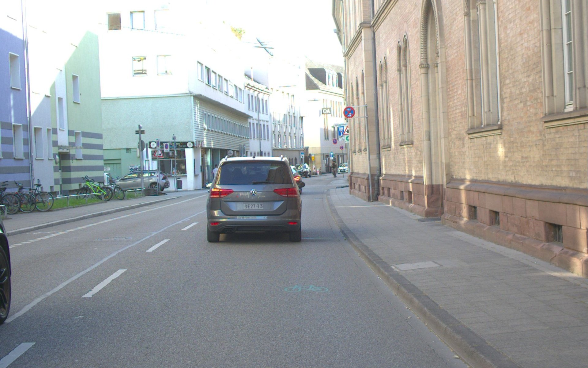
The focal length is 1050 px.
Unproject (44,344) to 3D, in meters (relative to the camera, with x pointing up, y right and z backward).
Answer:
(-1.37, -2.09, -8.86)

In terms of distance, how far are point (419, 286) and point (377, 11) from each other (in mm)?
24576

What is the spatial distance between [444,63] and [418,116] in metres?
4.19

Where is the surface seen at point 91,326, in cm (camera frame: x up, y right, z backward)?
(-135, -186, -977)

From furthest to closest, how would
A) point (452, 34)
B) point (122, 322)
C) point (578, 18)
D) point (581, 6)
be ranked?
point (452, 34) > point (578, 18) > point (581, 6) > point (122, 322)

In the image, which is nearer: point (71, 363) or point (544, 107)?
point (71, 363)

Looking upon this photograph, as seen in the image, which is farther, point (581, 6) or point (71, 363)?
point (581, 6)

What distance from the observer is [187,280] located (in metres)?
13.4

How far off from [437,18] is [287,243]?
6.90 m

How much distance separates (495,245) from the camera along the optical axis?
15804mm

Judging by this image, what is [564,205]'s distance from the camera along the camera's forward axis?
1247cm

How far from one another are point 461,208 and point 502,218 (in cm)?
370

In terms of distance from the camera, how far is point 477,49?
18254 millimetres

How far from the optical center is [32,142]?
138 feet

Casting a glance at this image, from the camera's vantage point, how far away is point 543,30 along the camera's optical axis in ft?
44.0

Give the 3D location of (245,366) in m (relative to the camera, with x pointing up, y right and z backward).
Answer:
(-1.40, -0.35, -7.93)

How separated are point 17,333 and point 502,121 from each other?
963cm

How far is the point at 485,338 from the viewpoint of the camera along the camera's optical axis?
27.3 feet

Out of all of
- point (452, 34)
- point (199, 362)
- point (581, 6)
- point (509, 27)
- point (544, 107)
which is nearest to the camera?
point (199, 362)

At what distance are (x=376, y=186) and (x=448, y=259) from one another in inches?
825

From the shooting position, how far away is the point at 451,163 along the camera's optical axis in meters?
23.5

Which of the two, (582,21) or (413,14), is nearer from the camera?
(582,21)

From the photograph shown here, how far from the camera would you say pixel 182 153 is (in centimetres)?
6768
